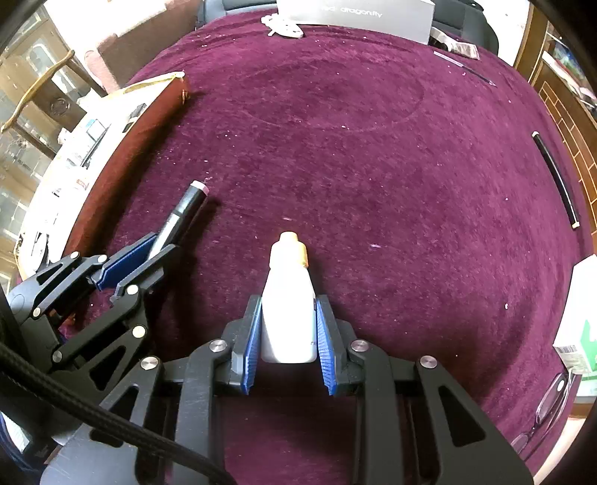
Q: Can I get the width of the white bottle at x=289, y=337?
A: About 25 mm
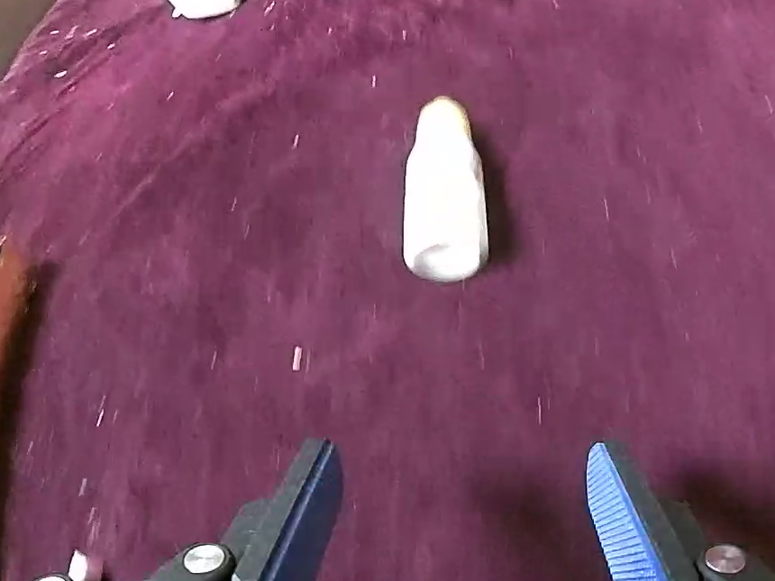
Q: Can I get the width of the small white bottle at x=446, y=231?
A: About 26 mm
